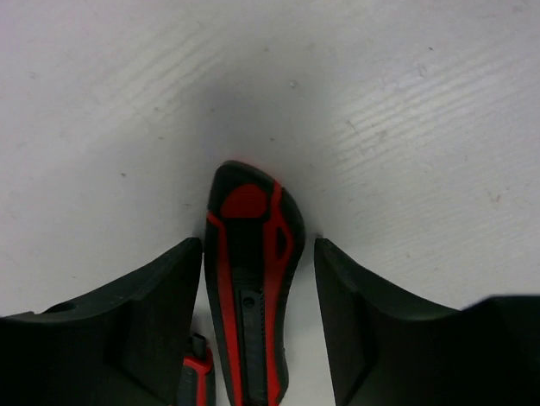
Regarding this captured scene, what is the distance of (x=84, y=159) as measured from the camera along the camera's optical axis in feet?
0.437

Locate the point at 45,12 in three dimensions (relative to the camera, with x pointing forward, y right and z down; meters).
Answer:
(0.111, -0.074, -0.063)

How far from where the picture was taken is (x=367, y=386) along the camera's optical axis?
7.4 cm

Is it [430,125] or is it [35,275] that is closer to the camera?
[430,125]

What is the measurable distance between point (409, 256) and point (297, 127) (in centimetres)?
7.9

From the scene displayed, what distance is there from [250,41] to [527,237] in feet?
0.471

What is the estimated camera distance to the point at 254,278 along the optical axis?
141mm

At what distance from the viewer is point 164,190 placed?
13.9 cm

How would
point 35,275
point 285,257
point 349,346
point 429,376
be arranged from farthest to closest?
point 35,275 → point 285,257 → point 349,346 → point 429,376

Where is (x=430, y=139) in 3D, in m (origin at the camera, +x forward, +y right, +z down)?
(0.129, 0.062, -0.024)

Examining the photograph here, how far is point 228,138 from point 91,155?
5.5 centimetres

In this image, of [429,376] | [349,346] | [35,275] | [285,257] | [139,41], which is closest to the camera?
[429,376]

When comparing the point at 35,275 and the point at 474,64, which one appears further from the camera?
the point at 35,275

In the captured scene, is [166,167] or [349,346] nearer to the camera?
[349,346]

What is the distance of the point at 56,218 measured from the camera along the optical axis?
14.5 cm

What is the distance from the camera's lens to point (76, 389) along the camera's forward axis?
0.060 meters

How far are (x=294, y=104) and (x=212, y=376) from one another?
0.451ft

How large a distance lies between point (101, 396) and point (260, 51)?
0.108 metres

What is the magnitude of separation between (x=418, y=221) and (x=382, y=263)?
25 mm

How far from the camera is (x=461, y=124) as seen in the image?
126 mm

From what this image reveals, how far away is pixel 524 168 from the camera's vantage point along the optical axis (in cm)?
13.3

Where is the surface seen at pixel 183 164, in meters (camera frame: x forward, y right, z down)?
(0.134, -0.034, -0.015)

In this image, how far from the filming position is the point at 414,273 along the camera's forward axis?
15.6 cm
